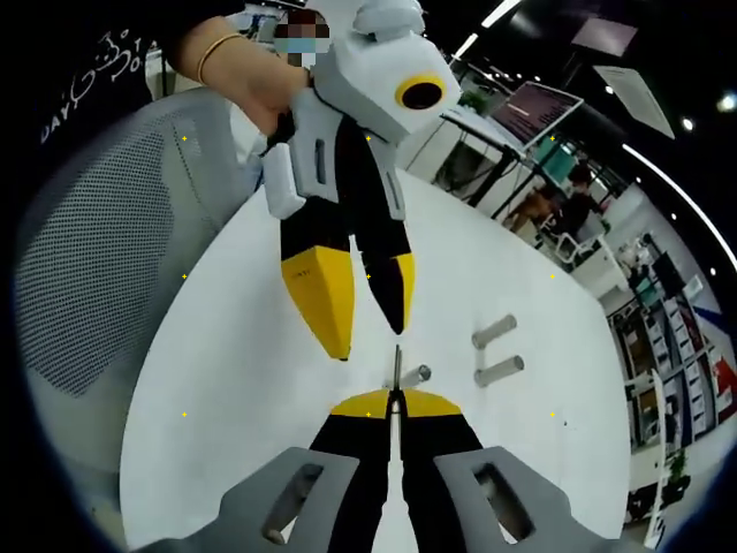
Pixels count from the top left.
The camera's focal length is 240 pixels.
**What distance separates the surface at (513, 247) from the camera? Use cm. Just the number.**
53

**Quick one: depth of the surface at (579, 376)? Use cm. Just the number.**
38

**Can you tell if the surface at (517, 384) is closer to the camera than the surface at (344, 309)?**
nope

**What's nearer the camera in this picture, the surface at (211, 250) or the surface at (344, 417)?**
surface at (344, 417)

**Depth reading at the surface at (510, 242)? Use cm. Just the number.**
54

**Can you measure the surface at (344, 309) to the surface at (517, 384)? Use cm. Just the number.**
32

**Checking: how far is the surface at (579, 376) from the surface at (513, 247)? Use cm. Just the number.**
35

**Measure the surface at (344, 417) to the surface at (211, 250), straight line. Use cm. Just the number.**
24

